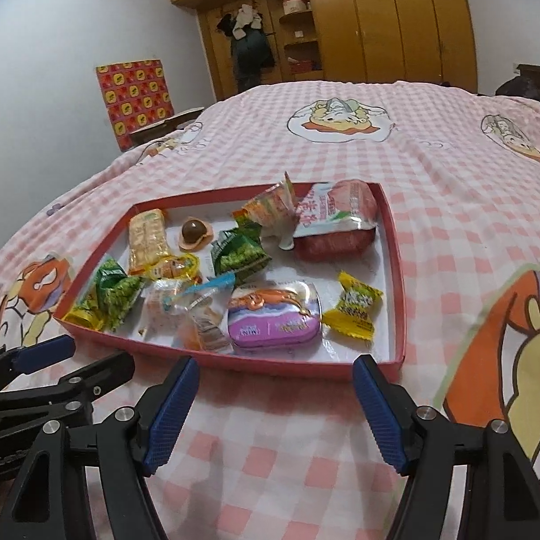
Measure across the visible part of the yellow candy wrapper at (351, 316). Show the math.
Physical span ≈ 3.5 cm
Edges: (344, 336), (364, 283)
Apparent span = √((364 - 344)² + (336 - 283)²) = 57 px
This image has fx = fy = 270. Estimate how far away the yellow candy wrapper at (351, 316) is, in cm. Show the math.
Distance from the camera = focal length × physical span / apparent span = 270 × 3.5 / 57 = 16.6 cm
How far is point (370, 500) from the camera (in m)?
0.100
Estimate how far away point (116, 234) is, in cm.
26.7
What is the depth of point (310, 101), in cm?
67.7
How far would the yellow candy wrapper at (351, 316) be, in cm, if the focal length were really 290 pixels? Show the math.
Distance from the camera = focal length × physical span / apparent span = 290 × 3.5 / 57 = 17.8 cm
